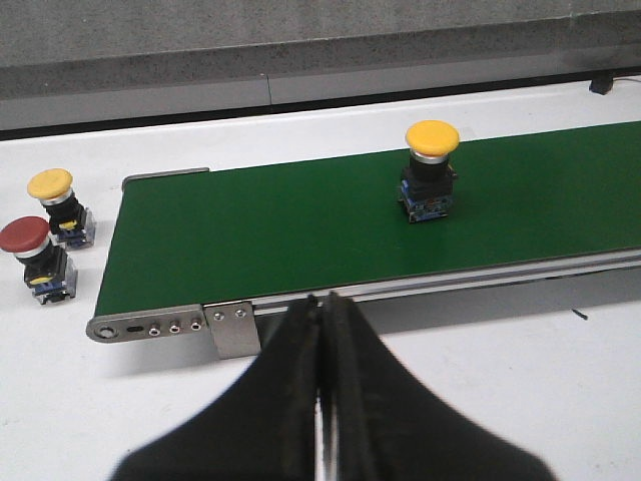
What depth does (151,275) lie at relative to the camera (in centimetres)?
36.5

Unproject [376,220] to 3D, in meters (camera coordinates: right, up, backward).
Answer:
(0.044, -0.002, -0.396)

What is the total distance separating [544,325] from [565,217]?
0.088 m

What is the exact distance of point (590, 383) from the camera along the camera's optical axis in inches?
14.36

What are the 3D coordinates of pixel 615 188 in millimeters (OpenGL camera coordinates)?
(244, 24, -411)

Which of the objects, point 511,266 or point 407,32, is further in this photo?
point 407,32

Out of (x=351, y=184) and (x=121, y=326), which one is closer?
(x=121, y=326)

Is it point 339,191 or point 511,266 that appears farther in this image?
point 339,191

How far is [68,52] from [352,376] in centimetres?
60.9

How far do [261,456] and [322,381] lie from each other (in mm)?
50

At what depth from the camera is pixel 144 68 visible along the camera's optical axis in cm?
57.5

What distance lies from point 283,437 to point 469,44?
2.029 ft

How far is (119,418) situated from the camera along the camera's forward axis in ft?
1.183

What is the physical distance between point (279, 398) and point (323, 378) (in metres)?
0.035

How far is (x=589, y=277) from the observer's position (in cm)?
43.4

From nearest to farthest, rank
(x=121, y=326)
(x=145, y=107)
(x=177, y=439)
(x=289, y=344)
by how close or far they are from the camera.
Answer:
(x=177, y=439), (x=289, y=344), (x=121, y=326), (x=145, y=107)

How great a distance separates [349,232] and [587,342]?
8.08 inches

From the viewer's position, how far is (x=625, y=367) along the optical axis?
372 mm

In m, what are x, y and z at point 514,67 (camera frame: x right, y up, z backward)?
(0.251, 0.196, -0.643)

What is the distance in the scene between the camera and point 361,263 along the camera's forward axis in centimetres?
36.6

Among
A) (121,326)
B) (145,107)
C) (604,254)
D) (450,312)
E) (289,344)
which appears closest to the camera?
(289,344)

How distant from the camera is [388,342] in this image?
0.398 m

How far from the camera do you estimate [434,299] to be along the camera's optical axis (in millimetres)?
424
